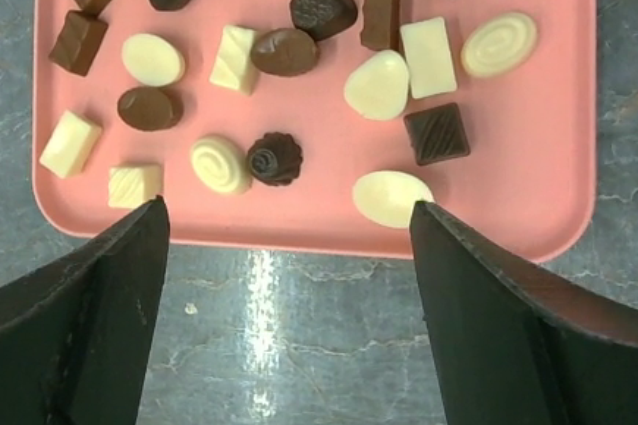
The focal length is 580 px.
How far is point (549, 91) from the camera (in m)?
0.274
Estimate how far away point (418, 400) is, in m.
0.290
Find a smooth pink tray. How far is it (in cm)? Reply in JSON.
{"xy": [522, 188], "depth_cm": 27.7}
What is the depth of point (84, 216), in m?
0.344
